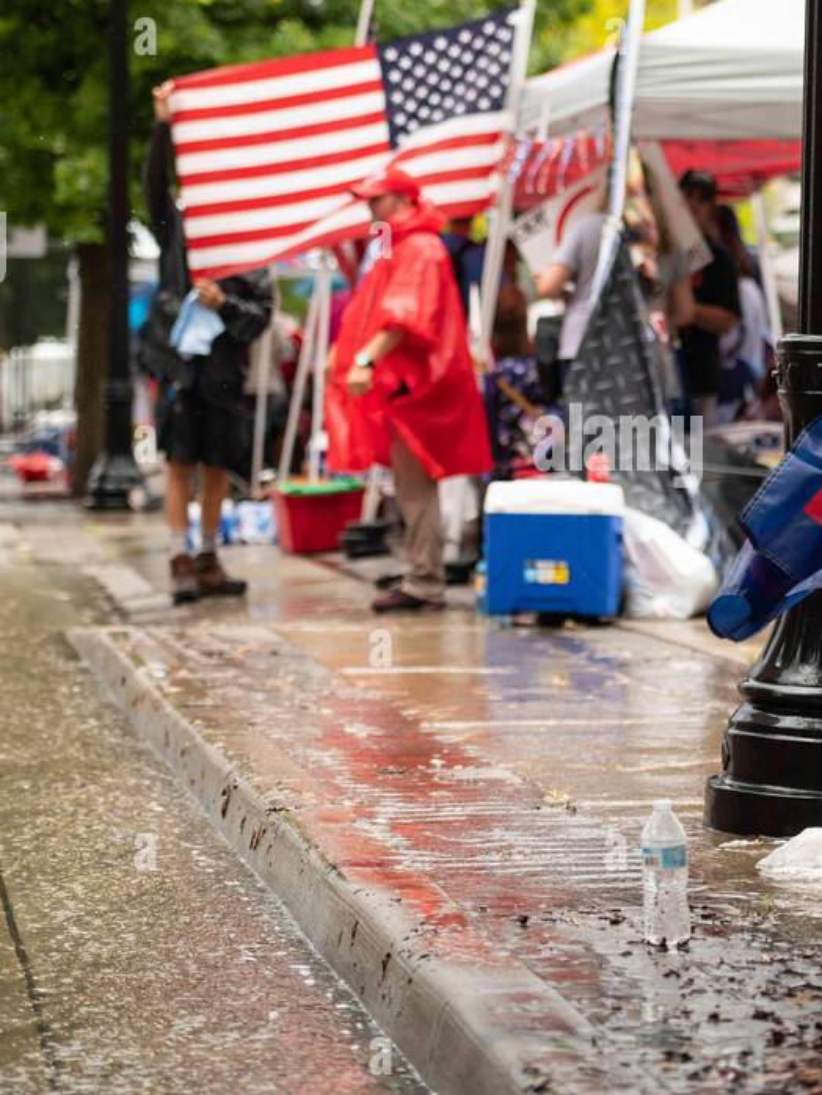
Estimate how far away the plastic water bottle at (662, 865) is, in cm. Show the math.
Opposite edges: (662, 799), (667, 949)
True size ≈ 29.4 cm
Size in the image = √((667 - 662)² + (949 - 799)²) = 150 px
Focal length ≈ 2650 px
Distance = focal length × true size / size in the image = 2650 × 29.4 / 150 = 519.4 cm
